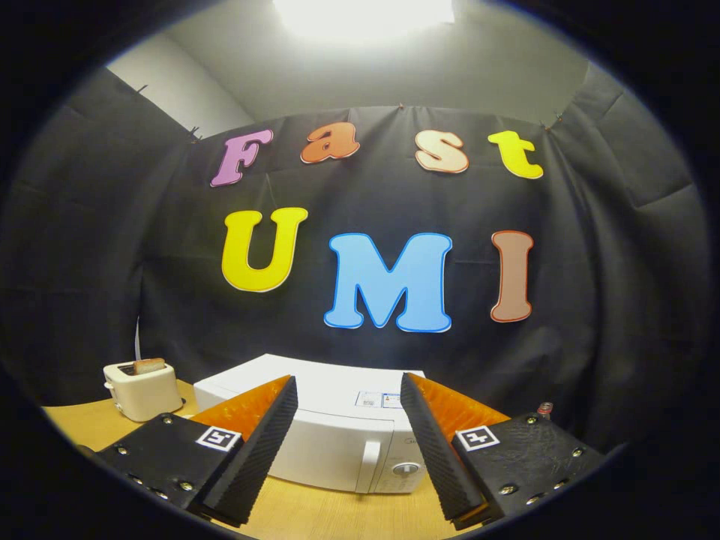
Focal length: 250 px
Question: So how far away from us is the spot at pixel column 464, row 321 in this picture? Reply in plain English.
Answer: It's about 58.8 cm away.

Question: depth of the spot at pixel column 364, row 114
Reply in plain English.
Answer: 80.8 cm.

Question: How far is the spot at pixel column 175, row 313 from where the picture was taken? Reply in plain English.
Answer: I'd say 70.2 cm.

